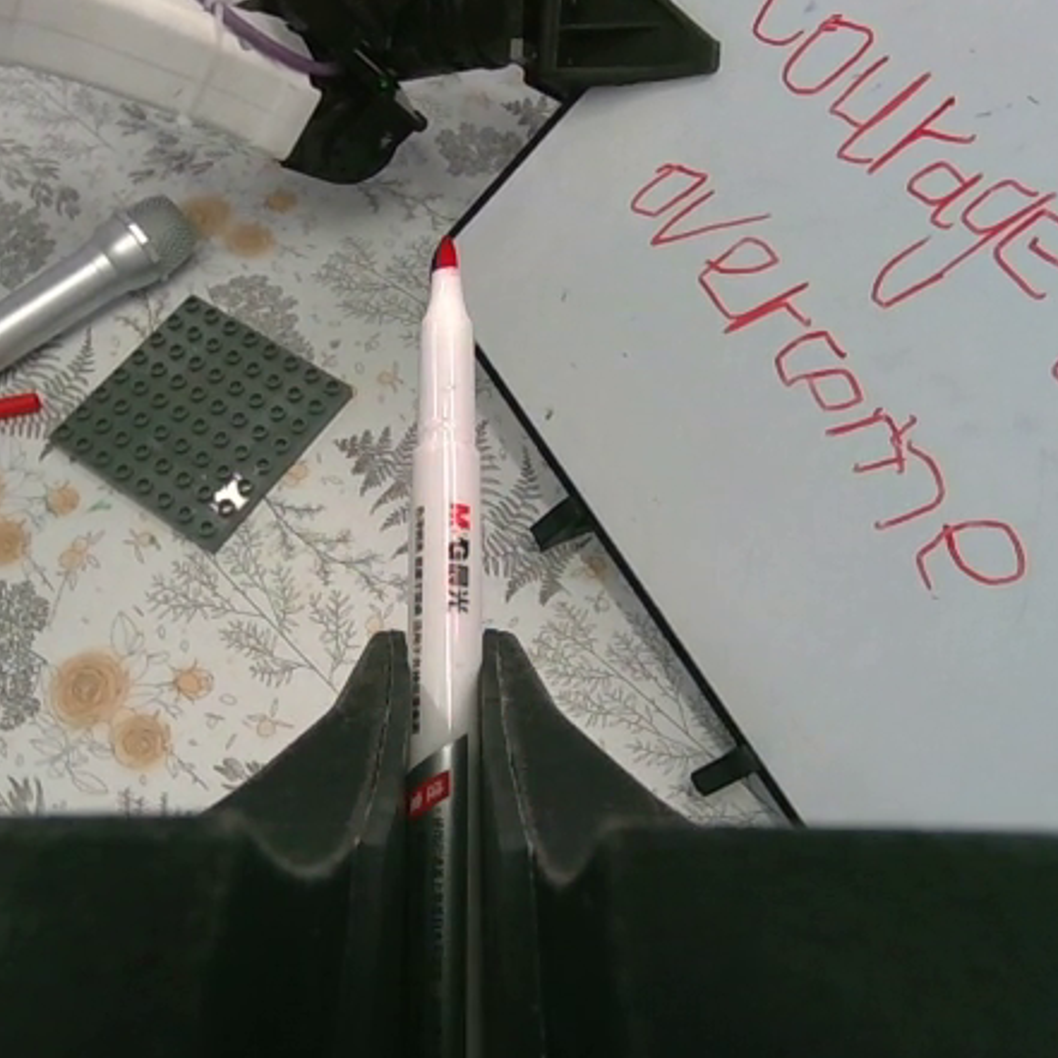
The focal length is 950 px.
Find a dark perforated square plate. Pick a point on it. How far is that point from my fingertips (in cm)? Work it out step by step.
Where the fingertips would meet: pixel (452, 655), depth ≈ 14.9 cm
Dark perforated square plate: pixel (202, 421), depth ≈ 55.2 cm
Ahead = object depth - fingertip depth = 55.2 - 14.9 = 40.3 cm
Right of the fingertips ≈ -15.0 cm
Down from the fingertips ≈ -8.5 cm
Straight-line distance = sqrt(ahead^2 + right^2 + down^2) = sqrt(40.3^2 + (-15.0)^2 + (-8.5)^2) = 43.8 cm
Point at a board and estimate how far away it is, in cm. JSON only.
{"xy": [852, 313], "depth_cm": 41.8}
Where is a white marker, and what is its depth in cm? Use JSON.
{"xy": [447, 464], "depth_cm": 13.0}
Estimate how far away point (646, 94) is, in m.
0.468
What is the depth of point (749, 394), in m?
0.444
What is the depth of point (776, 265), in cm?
43.5
